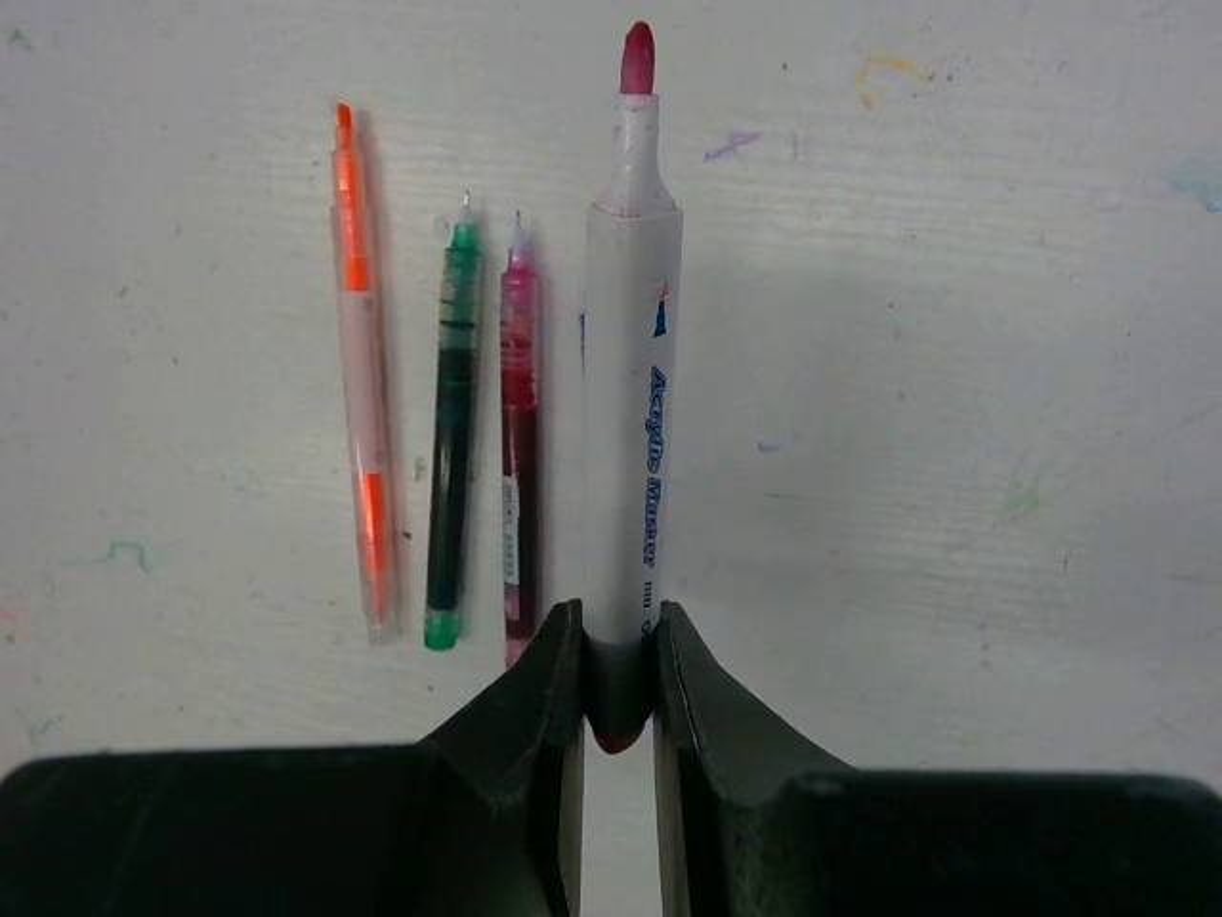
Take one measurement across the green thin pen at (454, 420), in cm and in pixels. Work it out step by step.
Real size ~ 12.2 cm
Endpoints: (443, 649), (465, 195)
Apparent size = sqrt((465 - 443)**2 + (649 - 195)**2) = 455 px
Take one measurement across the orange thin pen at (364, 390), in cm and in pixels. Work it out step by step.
Real size ~ 14.3 cm
Endpoints: (345, 105), (382, 641)
Apparent size = sqrt((382 - 345)**2 + (641 - 105)**2) = 537 px
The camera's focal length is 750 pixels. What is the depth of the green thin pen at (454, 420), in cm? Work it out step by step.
Depth = focal length * real size / apparent size = 750 * 12.2 / 455 = 20.1 cm
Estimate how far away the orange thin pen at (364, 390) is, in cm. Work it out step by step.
Depth = focal length * real size / apparent size = 750 * 14.3 / 537 = 20.0 cm
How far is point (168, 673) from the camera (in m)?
0.244
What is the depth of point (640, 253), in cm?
9.4
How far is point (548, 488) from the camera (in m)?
0.201
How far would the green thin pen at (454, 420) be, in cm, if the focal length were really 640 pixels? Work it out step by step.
Depth = focal length * real size / apparent size = 640 * 12.2 / 455 = 17.2 cm
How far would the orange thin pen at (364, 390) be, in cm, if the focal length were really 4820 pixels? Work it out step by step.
Depth = focal length * real size / apparent size = 4820 * 14.3 / 537 = 128.4 cm
